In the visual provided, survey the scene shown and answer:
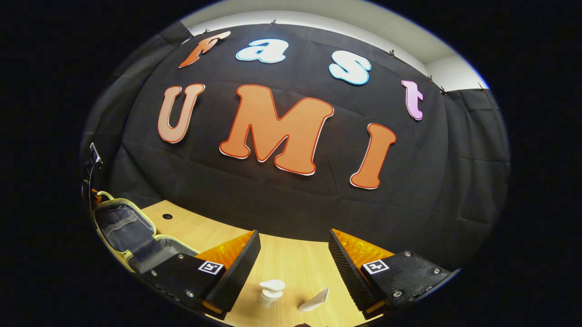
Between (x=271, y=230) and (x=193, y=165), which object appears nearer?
(x=193, y=165)

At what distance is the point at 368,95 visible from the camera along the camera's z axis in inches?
18.65

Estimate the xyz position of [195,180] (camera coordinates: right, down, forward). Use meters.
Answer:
(-0.401, 0.061, 0.510)

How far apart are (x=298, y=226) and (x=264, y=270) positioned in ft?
0.870

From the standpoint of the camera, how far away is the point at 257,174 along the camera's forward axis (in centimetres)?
50.4

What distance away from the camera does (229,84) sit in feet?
1.441

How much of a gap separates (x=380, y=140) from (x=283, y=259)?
2.164 feet

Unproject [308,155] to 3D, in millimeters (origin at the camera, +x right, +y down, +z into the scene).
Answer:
(56, -50, 488)

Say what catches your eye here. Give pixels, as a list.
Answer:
- white pump bottle (271, 292)
- white tube (314, 300)
- open suitcase (125, 231)

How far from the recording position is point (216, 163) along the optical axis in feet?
1.609

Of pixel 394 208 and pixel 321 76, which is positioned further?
pixel 394 208

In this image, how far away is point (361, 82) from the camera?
46.3cm

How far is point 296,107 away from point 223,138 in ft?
0.930

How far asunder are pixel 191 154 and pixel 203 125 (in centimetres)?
14.0

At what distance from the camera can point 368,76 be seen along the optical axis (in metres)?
0.455

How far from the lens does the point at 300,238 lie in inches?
24.07

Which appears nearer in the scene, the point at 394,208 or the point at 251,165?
the point at 251,165

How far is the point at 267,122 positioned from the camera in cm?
46.1
